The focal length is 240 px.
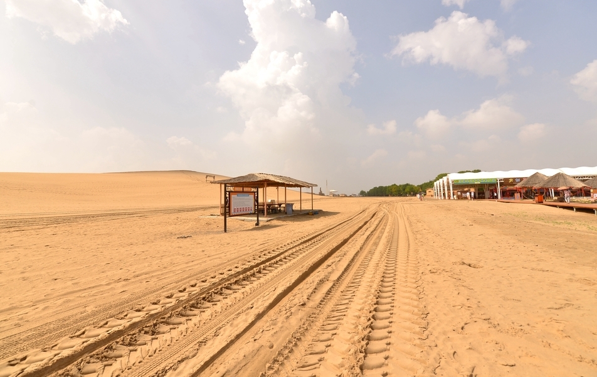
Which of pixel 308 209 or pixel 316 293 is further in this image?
pixel 308 209

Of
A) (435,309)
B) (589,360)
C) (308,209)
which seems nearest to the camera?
(589,360)

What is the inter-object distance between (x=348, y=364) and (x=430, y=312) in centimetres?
160

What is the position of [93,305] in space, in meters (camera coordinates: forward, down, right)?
(3.44, 1.65, -2.90)

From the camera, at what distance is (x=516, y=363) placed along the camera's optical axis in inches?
88.8

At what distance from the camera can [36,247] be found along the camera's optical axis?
683cm

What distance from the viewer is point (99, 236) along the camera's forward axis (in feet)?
28.4

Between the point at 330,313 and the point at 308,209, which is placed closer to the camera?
the point at 330,313

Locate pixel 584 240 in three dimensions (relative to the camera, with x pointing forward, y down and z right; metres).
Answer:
(7.25, 1.54, 8.52)

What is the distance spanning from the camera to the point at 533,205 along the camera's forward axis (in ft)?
66.4

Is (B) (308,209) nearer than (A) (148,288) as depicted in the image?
No

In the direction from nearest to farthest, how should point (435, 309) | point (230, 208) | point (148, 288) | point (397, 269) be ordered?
point (435, 309) → point (148, 288) → point (397, 269) → point (230, 208)

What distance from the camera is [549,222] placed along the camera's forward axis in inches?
446

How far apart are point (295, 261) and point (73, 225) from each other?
11.4 meters

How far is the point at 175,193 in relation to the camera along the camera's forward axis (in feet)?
127

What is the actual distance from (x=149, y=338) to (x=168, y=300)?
0.93m

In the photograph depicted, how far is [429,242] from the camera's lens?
772 centimetres

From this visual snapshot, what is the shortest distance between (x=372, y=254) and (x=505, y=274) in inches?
101

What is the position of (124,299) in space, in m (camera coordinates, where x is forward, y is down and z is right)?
(3.62, 1.65, -2.59)

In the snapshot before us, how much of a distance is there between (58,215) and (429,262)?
1856 cm

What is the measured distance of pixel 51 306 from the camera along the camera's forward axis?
339 cm

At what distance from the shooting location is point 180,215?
16.9m

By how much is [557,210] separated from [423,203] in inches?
405
